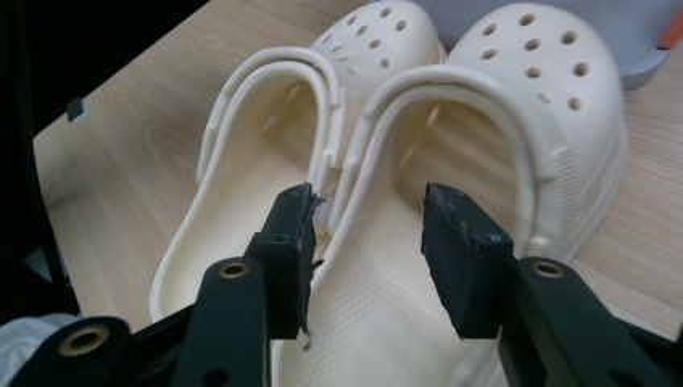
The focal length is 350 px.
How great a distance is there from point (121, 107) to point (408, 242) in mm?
378

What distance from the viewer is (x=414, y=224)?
0.703 feet

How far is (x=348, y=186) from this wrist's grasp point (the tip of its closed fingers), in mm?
47

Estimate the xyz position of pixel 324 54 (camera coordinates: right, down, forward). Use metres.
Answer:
(-0.010, -0.087, 0.218)

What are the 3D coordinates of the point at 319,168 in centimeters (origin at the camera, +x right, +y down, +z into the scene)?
(-1.0, -1.1, 16.1)

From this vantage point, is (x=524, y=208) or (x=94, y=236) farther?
(x=94, y=236)

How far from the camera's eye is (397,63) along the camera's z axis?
0.220 meters

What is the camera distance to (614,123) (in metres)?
0.163

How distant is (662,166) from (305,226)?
212 mm

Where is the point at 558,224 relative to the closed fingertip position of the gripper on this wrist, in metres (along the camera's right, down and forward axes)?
(0.066, 0.004, 0.008)

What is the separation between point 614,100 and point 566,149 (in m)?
0.075

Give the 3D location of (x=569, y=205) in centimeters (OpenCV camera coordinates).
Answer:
(8.0, 0.4, 12.2)

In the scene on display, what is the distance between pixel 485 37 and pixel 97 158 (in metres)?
0.379

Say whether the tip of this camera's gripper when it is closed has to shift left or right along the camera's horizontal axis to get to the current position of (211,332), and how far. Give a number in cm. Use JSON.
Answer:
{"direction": "left", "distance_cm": 2.9}

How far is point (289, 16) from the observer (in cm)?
40.0

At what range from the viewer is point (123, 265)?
270 millimetres

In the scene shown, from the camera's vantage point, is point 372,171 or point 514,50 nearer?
point 372,171

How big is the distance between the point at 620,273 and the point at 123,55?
61.4 cm

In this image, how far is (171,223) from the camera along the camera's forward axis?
0.915 ft

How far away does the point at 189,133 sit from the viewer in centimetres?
33.7

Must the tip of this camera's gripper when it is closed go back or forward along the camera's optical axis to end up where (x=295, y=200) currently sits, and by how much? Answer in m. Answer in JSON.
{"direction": "back", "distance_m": 0.019}

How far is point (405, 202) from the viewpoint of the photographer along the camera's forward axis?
224 millimetres

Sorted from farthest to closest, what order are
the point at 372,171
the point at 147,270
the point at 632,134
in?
the point at 147,270, the point at 632,134, the point at 372,171

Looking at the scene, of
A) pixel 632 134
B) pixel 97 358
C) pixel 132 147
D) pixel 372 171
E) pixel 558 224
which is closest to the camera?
pixel 97 358

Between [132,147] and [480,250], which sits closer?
[480,250]

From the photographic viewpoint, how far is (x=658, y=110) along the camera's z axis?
0.206 meters

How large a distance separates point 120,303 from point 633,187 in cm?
33.4
